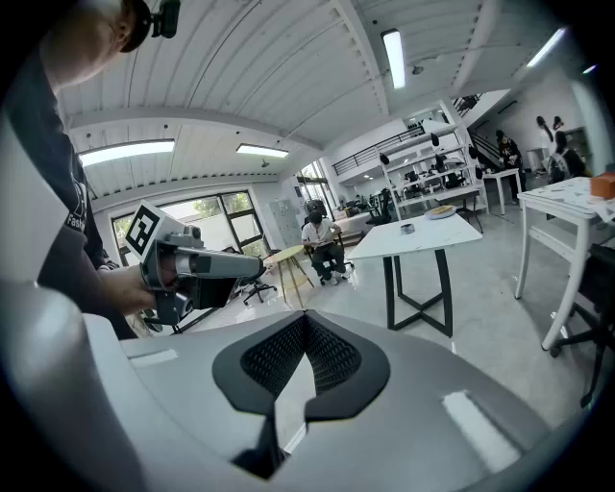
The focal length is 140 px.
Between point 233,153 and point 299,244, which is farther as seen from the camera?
point 299,244

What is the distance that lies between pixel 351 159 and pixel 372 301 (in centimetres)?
774.9

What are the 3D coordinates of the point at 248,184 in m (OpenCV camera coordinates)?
(-1.811, -1.688, 4.033)

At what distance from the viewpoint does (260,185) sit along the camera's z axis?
14.221 ft

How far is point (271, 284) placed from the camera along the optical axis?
9.995ft

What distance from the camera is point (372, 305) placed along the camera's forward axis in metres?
1.375

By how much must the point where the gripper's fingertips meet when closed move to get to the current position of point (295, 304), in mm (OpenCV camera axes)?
(-181, 866, 1891)

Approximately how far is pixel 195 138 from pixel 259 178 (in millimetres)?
2601

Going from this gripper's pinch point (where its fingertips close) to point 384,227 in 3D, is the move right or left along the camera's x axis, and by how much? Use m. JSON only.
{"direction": "right", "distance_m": 0.677}

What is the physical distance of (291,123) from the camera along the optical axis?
2.351 metres

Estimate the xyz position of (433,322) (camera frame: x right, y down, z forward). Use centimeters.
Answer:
(93.7, 61.0, 79.6)

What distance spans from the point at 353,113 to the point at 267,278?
4.313 m

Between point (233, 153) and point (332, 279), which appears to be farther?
point (233, 153)

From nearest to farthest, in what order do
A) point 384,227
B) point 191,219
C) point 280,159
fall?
1. point 384,227
2. point 191,219
3. point 280,159

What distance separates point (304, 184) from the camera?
19.132ft

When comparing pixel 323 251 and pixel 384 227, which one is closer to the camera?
pixel 384 227

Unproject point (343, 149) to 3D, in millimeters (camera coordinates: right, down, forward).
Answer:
(2009, -5246, 7390)

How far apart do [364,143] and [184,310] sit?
31.092 feet

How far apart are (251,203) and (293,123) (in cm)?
266.7

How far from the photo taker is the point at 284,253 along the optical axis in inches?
79.95

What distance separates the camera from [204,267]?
0.148 meters

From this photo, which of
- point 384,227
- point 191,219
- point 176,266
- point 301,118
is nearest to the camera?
point 176,266

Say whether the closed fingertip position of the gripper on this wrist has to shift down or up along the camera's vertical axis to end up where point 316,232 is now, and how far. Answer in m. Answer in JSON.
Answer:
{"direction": "up", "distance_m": 0.186}

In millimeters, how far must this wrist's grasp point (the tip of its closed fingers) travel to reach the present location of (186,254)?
156

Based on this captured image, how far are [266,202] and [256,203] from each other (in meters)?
0.357

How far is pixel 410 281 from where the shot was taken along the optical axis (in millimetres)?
1441

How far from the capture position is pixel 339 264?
7.089 feet
